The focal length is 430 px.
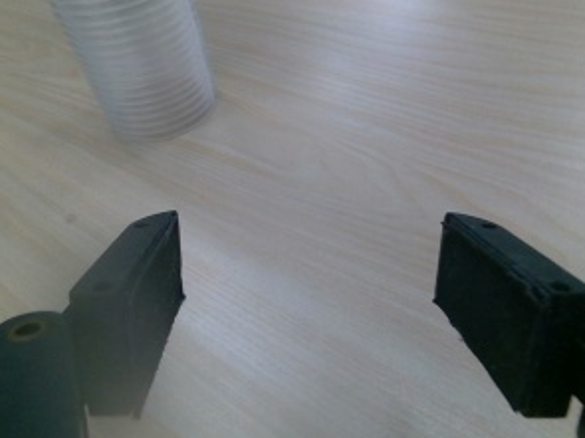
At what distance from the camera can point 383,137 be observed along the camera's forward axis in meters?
0.230

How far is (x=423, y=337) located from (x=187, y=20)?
18.7 cm

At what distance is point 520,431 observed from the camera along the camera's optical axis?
13.6 cm

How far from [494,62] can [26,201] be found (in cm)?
28.1

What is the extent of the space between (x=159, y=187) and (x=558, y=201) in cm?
18.7

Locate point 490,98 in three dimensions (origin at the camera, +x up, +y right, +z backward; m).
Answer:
(0.067, 0.109, -0.242)

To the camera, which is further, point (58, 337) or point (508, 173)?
point (508, 173)

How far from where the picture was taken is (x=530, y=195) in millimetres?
196

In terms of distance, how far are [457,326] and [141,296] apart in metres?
0.068

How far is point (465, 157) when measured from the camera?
0.704ft

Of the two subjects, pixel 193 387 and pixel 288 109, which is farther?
pixel 288 109

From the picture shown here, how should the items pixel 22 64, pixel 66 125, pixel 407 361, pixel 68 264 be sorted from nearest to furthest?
pixel 407 361, pixel 68 264, pixel 66 125, pixel 22 64

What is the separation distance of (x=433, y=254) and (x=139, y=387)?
0.447ft

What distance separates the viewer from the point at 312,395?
0.487 feet

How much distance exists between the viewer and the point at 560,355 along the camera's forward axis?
7.3 centimetres

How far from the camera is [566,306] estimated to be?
0.070m

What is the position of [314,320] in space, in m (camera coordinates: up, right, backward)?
(-0.039, 0.008, -0.166)

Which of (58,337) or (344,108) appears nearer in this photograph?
(58,337)

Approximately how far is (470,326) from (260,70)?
234 millimetres

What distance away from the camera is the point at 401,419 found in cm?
14.1

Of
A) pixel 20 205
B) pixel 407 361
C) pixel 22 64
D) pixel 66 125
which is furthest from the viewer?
pixel 22 64

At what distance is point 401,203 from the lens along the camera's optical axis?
0.654 feet

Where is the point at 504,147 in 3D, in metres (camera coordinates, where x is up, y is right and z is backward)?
(0.035, 0.104, -0.216)
